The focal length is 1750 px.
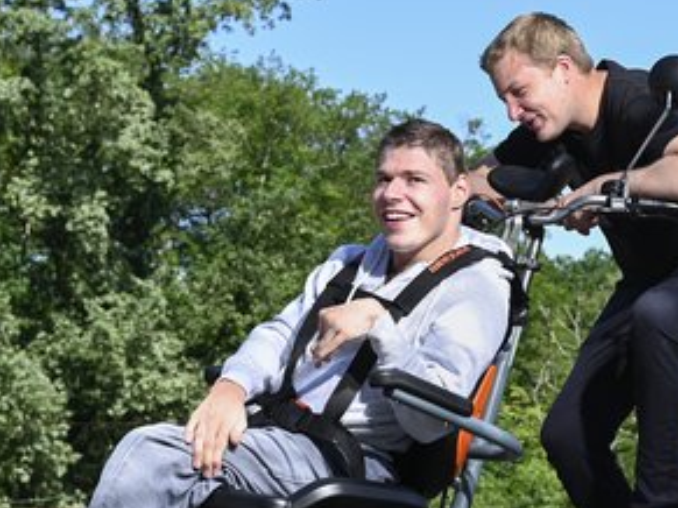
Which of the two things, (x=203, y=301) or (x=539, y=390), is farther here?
(x=203, y=301)

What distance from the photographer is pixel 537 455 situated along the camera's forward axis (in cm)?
1388

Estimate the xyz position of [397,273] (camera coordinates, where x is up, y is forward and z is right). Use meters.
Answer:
(-0.05, 4.34, 0.14)

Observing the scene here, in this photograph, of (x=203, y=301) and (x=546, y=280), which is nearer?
(x=203, y=301)

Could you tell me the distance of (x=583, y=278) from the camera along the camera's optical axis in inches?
1601

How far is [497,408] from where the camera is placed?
14.4ft

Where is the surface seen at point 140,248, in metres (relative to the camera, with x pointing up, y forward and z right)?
(0.10, 34.57, -3.84)

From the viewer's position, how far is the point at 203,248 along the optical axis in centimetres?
3662

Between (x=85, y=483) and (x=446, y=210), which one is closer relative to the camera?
(x=446, y=210)

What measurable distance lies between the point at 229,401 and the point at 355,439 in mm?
340

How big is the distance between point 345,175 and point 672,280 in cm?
4113

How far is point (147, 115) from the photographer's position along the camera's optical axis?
32.6 meters

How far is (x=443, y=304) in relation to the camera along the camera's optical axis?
4160 millimetres

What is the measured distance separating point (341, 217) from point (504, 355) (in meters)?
37.9

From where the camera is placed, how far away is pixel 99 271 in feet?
110

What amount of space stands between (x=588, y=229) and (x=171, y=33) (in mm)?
29183

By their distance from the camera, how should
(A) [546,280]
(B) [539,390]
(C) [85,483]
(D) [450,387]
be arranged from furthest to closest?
(A) [546,280]
(C) [85,483]
(B) [539,390]
(D) [450,387]

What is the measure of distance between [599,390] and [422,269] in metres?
1.04

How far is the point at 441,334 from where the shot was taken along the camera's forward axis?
4.08 m

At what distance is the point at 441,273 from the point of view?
13.9ft

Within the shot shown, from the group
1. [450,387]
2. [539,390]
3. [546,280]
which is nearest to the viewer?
[450,387]

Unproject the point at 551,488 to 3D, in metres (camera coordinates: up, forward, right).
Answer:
(-1.90, 14.06, 1.72)

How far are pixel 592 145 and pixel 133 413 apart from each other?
26629 mm
